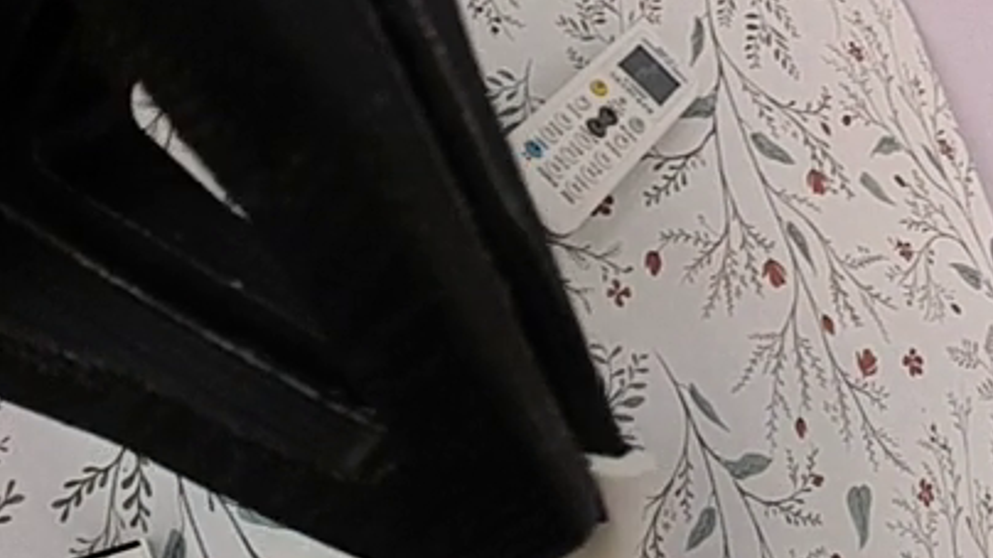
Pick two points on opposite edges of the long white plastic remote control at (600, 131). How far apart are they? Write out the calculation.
Real size: about 4.7 cm
Edges: (561, 92), (634, 165)
Size in the image = sqrt((634 - 561)^2 + (165 - 92)^2) = 103 px
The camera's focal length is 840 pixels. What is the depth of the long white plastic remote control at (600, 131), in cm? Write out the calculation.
Distance = focal length * real size / size in the image = 840 * 4.7 / 103 = 38.3 cm
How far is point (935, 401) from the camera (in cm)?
42.1
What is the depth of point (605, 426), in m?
0.06
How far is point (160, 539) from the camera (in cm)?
27.1
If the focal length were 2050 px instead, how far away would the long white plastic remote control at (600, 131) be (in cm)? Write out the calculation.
Distance = focal length * real size / size in the image = 2050 * 4.7 / 103 = 93.5 cm
